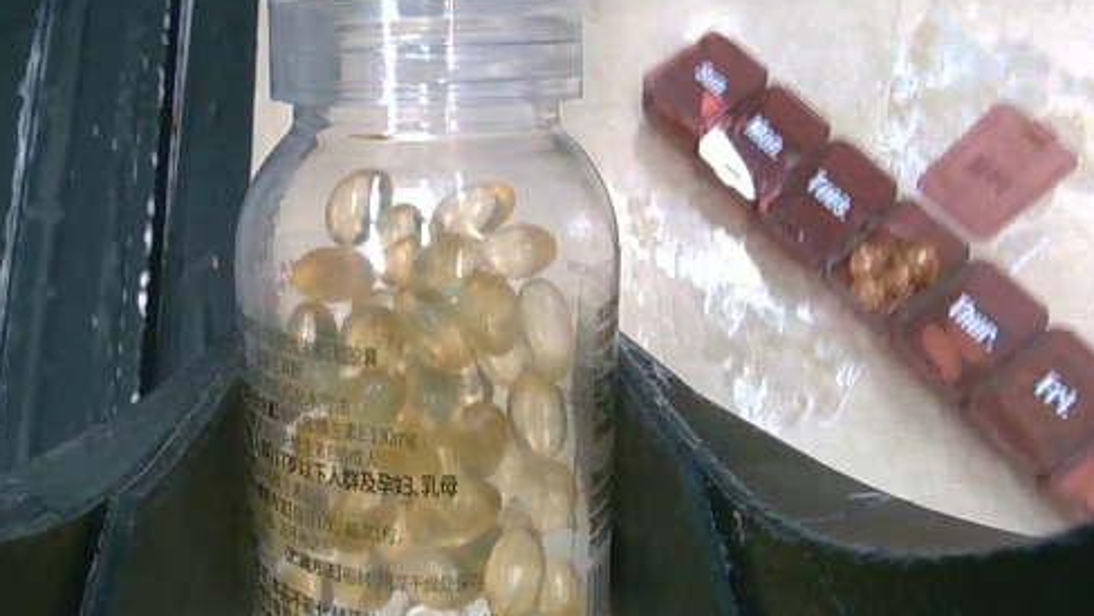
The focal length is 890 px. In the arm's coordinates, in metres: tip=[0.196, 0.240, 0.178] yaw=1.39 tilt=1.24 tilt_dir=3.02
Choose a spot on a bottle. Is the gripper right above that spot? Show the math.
Bottle: at (427, 258)
Where the gripper would land: (433, 343)
Gap right in the picture ~ 0.010 m
Gap up in the picture ~ -0.002 m
Picture right, in the arm's axes = (cos(yaw), sin(yaw)) = (cos(1.39), sin(1.39)) = (0.180, 0.984)
Picture up, in the arm's axes = (-sin(yaw), cos(yaw)) = (-0.984, 0.180)
Move = gap right * picture right + gap up * picture up = 0.010 * (0.180, 0.984) + (-0.002) * (-0.984, 0.180) = (0.004, 0.009) m
Target = tip + move = (0.196, 0.240) + (0.004, 0.009) = (0.200, 0.249) m
Length of the move = sqrt(0.004**2 + 0.009**2) = 0.010 m
Lined up (within 0.02 m)? 0.010 < 0.02, so yes
